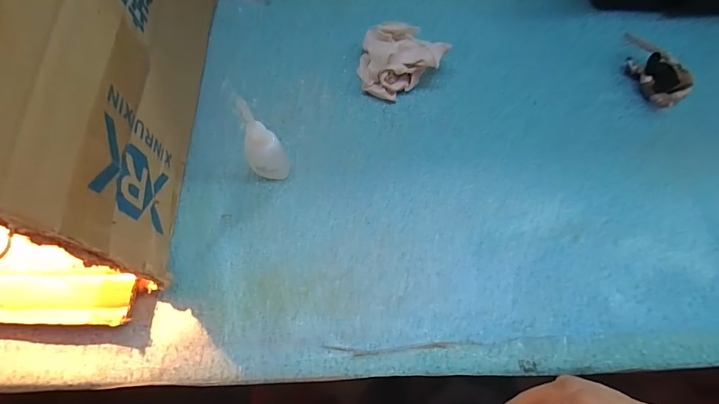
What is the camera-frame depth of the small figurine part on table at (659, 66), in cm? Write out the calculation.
Opposite edges: (624, 34), (691, 88)
True size across the line of sight ≈ 8.4 cm
Size in pixels = √((691 - 624)² + (88 - 34)²) = 86 px
Focal length ≈ 360 px
Depth = focal length · true size / size in pixels = 360 · 8.4 / 86 = 35.2 cm
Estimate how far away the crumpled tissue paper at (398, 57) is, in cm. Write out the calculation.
Opposite edges: (416, 26), (377, 97)
True size across the line of sight ≈ 7.9 cm
Size in pixels = √((416 - 377)² + (97 - 26)²) = 81 px
Depth = focal length · true size / size in pixels = 360 · 7.9 / 81 = 35.1 cm
